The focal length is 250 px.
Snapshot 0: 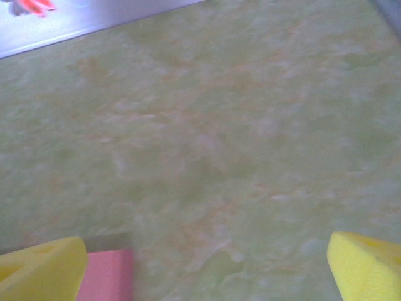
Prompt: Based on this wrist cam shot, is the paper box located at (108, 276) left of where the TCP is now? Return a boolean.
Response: True

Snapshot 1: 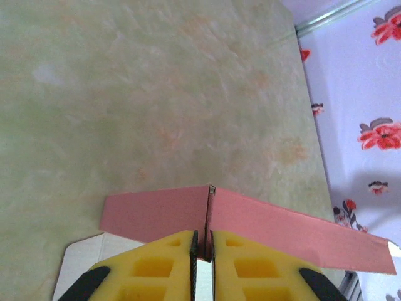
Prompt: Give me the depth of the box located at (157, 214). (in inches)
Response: 4.9 inches

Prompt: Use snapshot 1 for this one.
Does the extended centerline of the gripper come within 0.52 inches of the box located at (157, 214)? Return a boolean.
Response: False

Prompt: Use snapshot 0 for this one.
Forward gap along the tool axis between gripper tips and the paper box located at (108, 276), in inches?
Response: 3.8 inches

